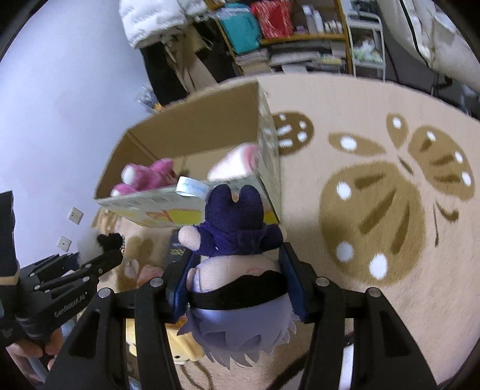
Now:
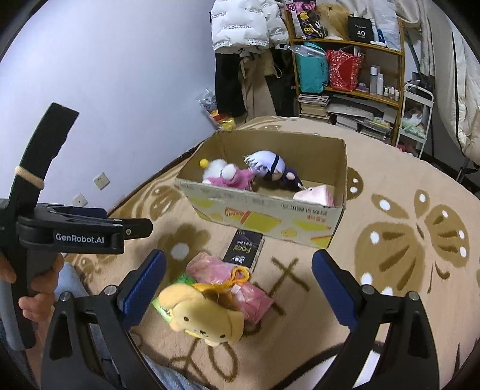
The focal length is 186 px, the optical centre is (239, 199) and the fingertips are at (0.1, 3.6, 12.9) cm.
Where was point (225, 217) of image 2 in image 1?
[155, 220]
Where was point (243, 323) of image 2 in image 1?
[195, 340]
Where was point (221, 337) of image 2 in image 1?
[177, 358]
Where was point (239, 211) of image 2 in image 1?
[157, 213]
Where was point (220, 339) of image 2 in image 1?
[178, 359]
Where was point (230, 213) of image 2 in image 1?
[154, 216]
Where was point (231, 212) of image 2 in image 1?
[154, 215]
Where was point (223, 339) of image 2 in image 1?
[181, 358]
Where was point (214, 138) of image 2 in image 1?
[125, 140]
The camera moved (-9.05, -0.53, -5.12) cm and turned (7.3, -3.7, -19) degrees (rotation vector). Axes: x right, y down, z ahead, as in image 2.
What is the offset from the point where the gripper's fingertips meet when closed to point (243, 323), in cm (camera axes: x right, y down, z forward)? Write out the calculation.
In image 1: (195, 340)
Lens distortion: too large to triangulate
Estimated depth ≈ 18.6 cm
Right of the camera ≈ 0.5 cm
Down from the camera ≈ 14.9 cm
From the fingertips = (right, down, depth) − fingertips = (0.5, 14.9, 18.6) − (0.1, 3.6, 12.9) = (0.4, 11.3, 5.7) cm
Between the fingers? no
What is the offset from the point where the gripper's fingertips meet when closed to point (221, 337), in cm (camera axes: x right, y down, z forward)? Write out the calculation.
In image 1: (177, 358)
Lens distortion: too large to triangulate
Estimated depth ≈ 17.6 cm
Right of the camera ≈ -2.1 cm
Down from the camera ≈ 16.7 cm
From the fingertips = (right, down, depth) − fingertips = (-2.1, 16.7, 17.6) − (0.1, 3.6, 12.9) = (-2.2, 13.1, 4.7) cm
Between the fingers? no
